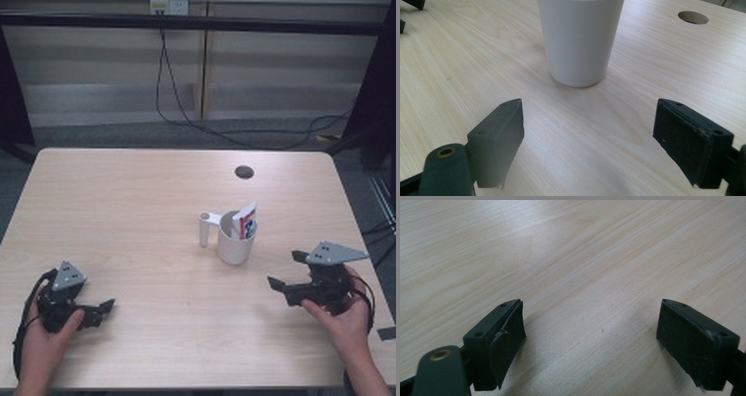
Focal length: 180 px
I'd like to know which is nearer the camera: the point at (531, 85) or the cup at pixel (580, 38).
the cup at pixel (580, 38)
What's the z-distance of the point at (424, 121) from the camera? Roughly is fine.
171 mm, roughly.
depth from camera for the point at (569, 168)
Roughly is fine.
Depth: 144 mm.
